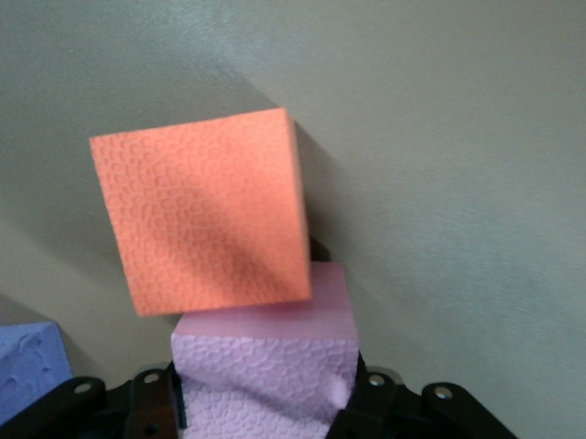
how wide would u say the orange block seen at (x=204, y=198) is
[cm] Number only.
5.9

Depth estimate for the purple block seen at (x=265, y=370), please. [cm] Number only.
11.5

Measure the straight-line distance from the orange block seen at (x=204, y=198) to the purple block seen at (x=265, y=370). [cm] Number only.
5.9

